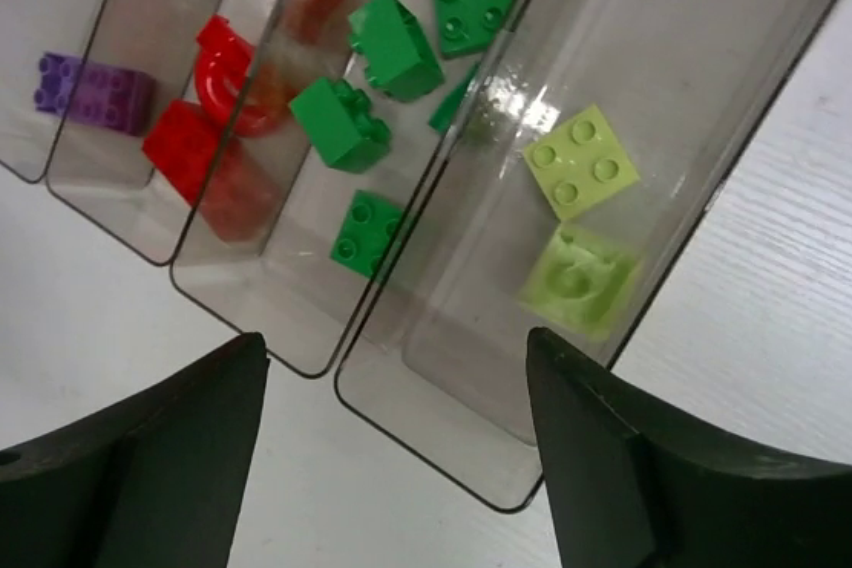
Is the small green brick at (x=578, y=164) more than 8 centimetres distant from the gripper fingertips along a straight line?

yes

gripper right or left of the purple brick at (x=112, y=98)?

right

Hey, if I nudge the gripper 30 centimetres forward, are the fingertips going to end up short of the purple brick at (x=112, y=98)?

no

